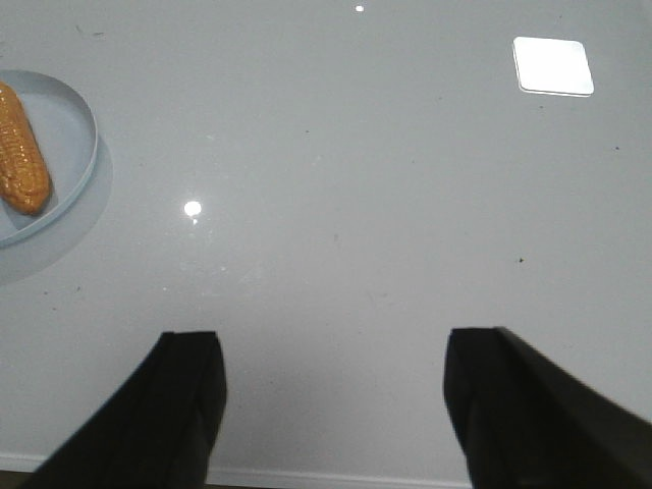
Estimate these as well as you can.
Of the point at (257, 183) and the point at (189, 51), which one is farther from the camera? the point at (189, 51)
Check if the point at (489, 32) is closer to camera than the point at (134, 401). True or false? false
camera to the point at (643, 272) distance pls
Answer in meters. 0.408m
Give the 3D distance separating the point at (431, 460) and the point at (189, 51). Answer in meters. 0.426m
which is deeper the point at (76, 94) or the point at (431, 460) the point at (76, 94)
